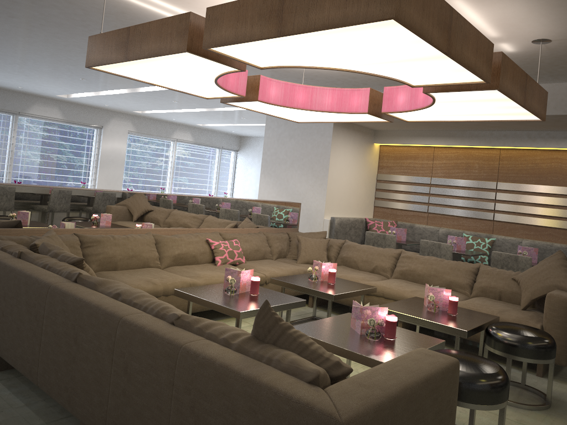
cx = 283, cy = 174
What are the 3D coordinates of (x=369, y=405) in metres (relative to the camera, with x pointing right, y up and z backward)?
(0.24, -0.64, -1.36)

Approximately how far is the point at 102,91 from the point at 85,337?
7.54 m

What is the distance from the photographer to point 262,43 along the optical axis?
2.46m

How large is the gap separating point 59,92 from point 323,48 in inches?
313

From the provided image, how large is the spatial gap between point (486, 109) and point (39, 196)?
341cm

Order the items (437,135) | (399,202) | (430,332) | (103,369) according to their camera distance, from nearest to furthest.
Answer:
(103,369) < (430,332) < (437,135) < (399,202)

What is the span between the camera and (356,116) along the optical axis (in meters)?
4.51

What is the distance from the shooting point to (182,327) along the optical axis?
186 cm

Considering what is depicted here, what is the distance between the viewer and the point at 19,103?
31.6 feet

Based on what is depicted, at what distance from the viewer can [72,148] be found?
10.7 m

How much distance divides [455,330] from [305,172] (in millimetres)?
3929

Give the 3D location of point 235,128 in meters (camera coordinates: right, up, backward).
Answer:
(-1.19, 1.14, -12.14)

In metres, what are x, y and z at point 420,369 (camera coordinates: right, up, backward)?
(0.47, -0.67, -1.67)

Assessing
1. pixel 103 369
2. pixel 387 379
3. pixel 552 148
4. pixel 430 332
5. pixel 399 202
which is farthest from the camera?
pixel 399 202

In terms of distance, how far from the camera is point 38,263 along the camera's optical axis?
2.74 meters

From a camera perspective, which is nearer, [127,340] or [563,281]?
[127,340]

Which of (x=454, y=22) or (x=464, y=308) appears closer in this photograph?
(x=454, y=22)

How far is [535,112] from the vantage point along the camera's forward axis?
3506 mm

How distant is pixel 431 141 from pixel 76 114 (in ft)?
24.7

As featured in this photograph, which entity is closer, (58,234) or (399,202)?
(58,234)

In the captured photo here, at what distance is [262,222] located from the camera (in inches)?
223

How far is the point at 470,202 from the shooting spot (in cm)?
659

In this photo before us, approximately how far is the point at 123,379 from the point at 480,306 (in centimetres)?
303
